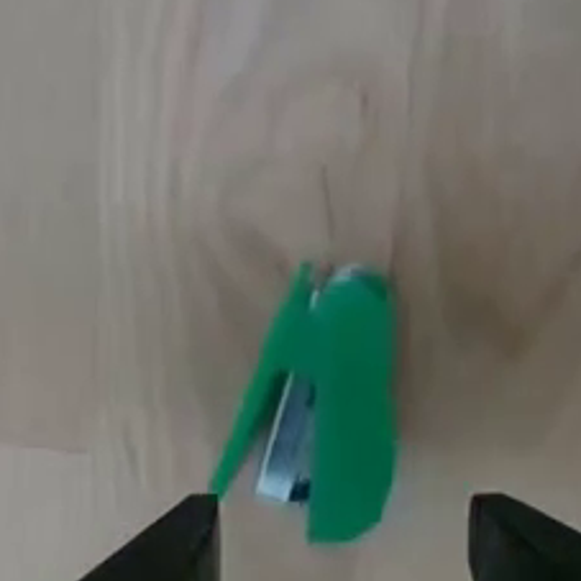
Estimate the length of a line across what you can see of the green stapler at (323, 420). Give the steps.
True size ≈ 3.6 cm
Edges: (294, 502), (378, 274)
Size in pixels = √((378 − 294)² + (502 − 274)²) = 243 px
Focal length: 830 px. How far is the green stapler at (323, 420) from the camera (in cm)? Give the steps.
Distance from the camera = focal length × true size / size in pixels = 830 × 3.6 / 243 = 12.3 cm
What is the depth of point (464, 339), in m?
0.126
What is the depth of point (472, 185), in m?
0.119
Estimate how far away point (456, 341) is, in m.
0.126
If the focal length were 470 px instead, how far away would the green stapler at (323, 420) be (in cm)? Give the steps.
Distance from the camera = focal length × true size / size in pixels = 470 × 3.6 / 243 = 7.0 cm
